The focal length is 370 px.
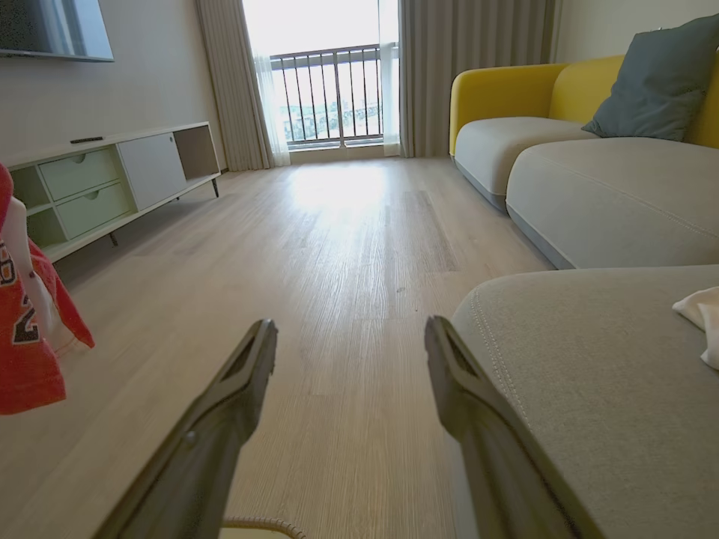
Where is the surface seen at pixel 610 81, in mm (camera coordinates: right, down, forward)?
(1168, -877, 1738)

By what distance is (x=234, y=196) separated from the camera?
2.577 m

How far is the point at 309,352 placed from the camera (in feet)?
3.073

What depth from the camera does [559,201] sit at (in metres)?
1.127

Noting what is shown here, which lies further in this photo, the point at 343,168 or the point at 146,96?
the point at 343,168

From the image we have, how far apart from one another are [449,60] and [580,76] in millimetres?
1436

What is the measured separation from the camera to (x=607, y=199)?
2.917 feet

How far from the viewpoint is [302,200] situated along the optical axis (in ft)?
7.685

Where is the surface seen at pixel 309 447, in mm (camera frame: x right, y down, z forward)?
(-92, 327, 681)

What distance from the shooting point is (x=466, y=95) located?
2541mm

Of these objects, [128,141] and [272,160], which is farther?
[272,160]

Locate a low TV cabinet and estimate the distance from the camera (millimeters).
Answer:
(109, 180), 1570 millimeters

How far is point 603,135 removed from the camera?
1.521 metres

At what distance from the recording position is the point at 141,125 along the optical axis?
231.1 centimetres

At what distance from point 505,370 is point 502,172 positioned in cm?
148.2

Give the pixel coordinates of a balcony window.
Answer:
[330,90]

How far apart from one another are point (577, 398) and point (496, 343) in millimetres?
107

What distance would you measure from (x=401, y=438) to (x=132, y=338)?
0.831 m

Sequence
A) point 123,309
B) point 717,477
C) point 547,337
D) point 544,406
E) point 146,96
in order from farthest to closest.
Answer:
point 146,96
point 123,309
point 547,337
point 544,406
point 717,477
